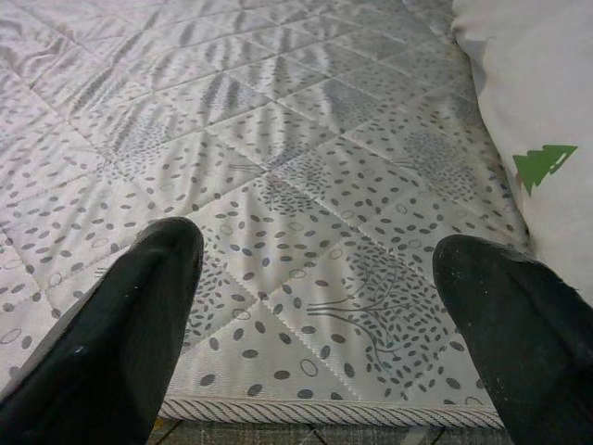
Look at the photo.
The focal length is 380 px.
d(the surface at (342, 286), the surface at (384, 297)) (centimetres)	3
d(the surface at (403, 340), the surface at (355, 295)) (centimetres)	4
d(the surface at (316, 371), the surface at (62, 179)) (centimetres)	27
